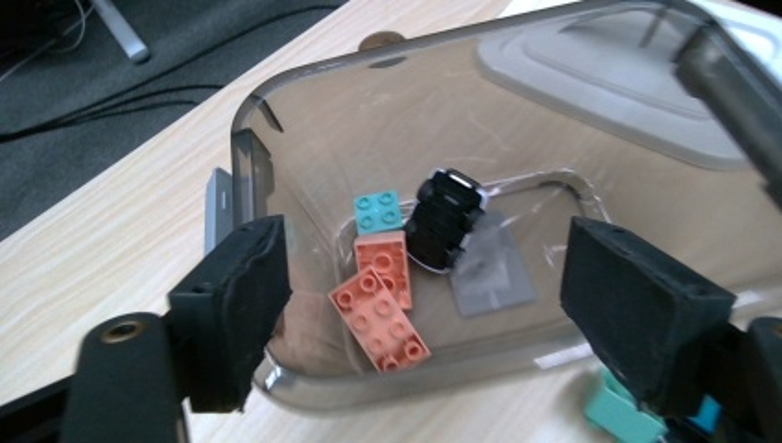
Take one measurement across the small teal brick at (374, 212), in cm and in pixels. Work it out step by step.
Real size ≈ 3.1 cm
Edges: (354, 216), (398, 209)
Size in pixels = √((398 - 354)² + (216 - 209)²) = 45 px
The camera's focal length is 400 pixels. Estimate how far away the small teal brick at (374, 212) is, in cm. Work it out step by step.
Distance from the camera = focal length · real size / size in pixels = 400 · 3.1 / 45 = 27.6 cm
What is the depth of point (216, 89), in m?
1.31
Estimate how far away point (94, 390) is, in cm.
5.2
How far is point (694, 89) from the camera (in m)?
0.20
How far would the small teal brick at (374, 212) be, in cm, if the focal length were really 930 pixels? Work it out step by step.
Distance from the camera = focal length · real size / size in pixels = 930 · 3.1 / 45 = 64.1 cm
